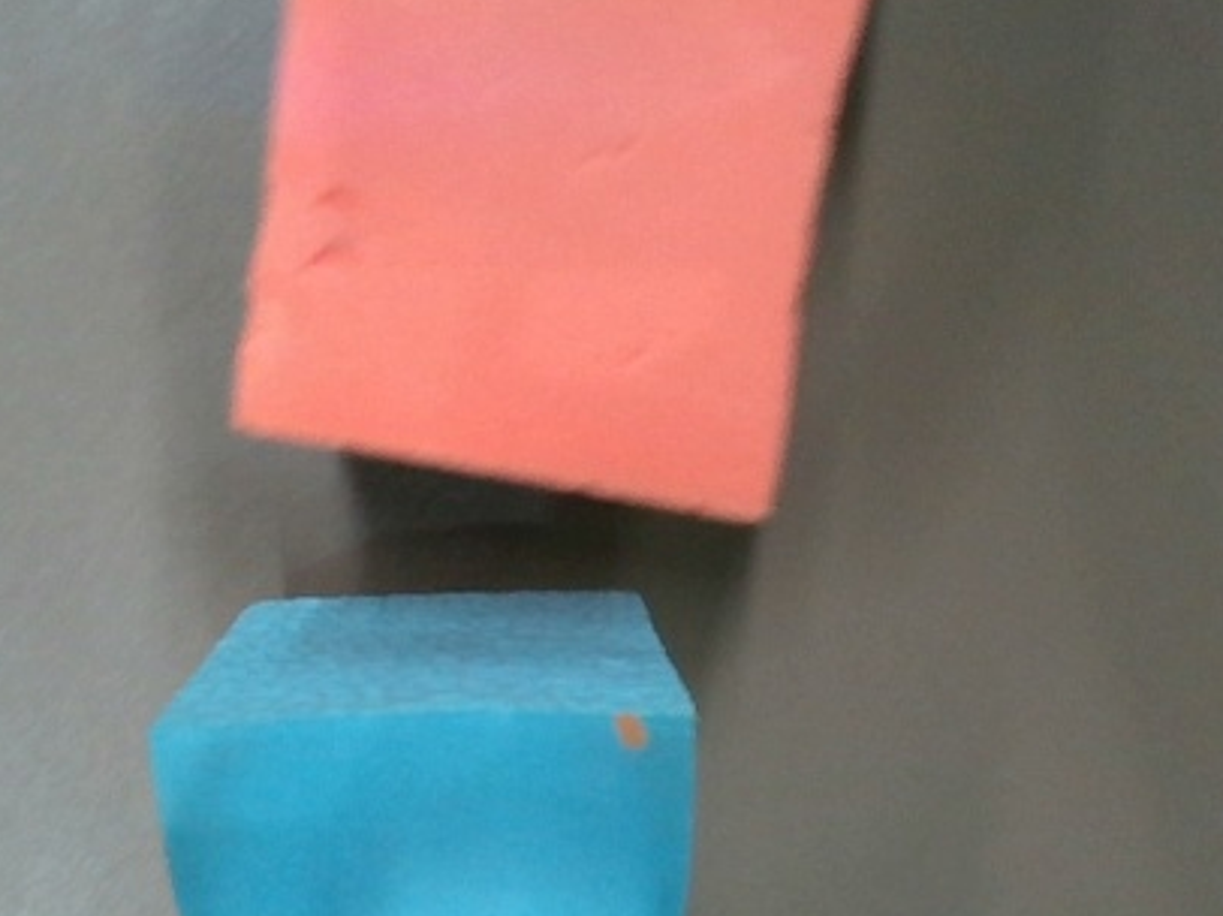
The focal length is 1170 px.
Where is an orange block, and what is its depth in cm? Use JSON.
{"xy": [558, 94], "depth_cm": 12.0}
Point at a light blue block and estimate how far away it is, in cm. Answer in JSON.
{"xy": [432, 793], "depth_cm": 11.8}
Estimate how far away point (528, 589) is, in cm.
19.6
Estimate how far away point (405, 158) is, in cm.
12.1
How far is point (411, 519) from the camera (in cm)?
19.1
